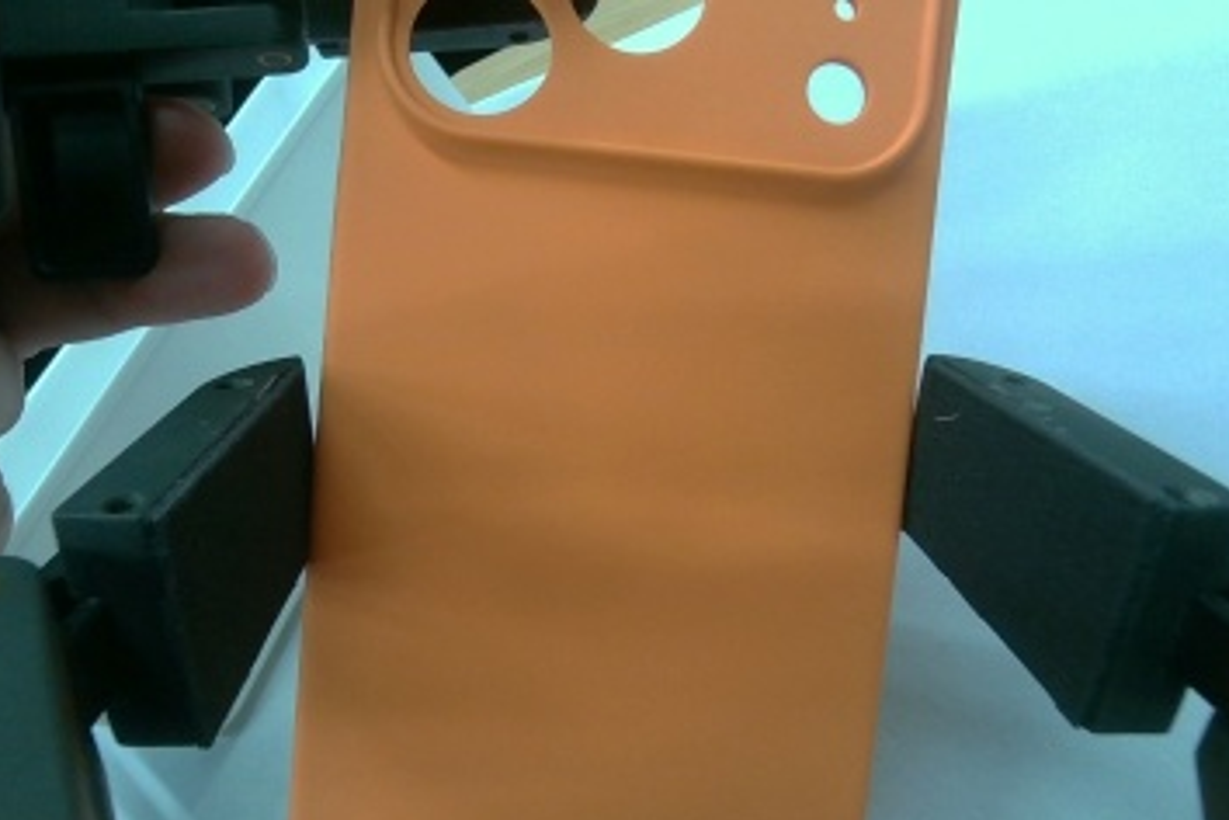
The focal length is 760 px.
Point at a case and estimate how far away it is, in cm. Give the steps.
Location: (623, 522)
Endpoints: (325, 395), (906, 437)
Apparent span = sqrt((906 - 325)**2 + (437 - 395)**2) = 583 px
Physical span ~ 6.9 cm
Depth = focal length * physical span / apparent span = 760 * 6.9 / 583 = 9.0 cm
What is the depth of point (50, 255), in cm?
12.0
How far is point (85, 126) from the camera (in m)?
0.118
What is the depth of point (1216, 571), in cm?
6.2
